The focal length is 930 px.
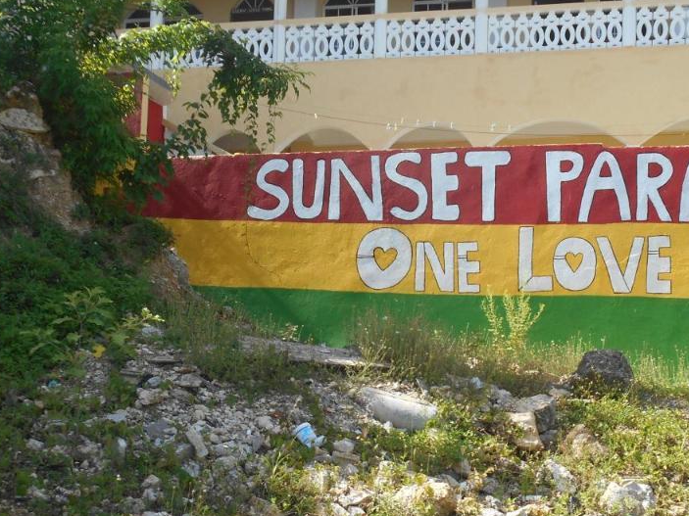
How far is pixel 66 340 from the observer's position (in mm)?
5967

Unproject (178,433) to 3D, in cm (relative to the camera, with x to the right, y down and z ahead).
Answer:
(-88, 94, 499)

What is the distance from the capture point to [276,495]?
4.57 metres

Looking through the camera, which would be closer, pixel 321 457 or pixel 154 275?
pixel 321 457

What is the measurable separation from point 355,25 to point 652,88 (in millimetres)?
4059

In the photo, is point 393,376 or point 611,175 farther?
point 611,175

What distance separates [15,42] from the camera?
811 centimetres

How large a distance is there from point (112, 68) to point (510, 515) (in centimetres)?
567

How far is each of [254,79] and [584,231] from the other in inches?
141

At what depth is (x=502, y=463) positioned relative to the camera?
526cm

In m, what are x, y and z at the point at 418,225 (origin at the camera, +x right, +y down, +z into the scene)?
(0.66, -0.28, 8.18)

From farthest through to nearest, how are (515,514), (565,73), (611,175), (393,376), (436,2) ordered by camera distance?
1. (436,2)
2. (565,73)
3. (611,175)
4. (393,376)
5. (515,514)

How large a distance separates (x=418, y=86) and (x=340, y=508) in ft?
28.6

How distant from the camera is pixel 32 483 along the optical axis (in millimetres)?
4320

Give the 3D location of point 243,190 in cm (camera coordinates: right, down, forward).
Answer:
(-92, -61, 869)

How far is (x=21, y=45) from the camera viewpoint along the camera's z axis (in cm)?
809

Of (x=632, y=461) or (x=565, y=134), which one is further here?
(x=565, y=134)

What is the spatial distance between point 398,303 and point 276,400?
8.42 feet

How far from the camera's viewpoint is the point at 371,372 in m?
6.27

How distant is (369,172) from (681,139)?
6.61m

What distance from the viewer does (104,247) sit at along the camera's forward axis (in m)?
7.81

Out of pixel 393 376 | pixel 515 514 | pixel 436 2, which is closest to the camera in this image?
pixel 515 514

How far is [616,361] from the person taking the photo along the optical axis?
21.2ft
